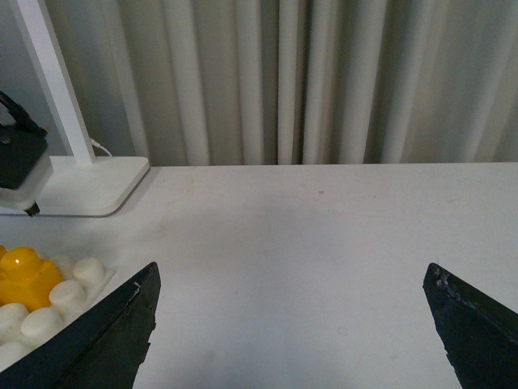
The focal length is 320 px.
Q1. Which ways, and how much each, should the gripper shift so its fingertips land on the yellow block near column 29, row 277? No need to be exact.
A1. left: 21 cm; down: 13 cm; forward: 13 cm

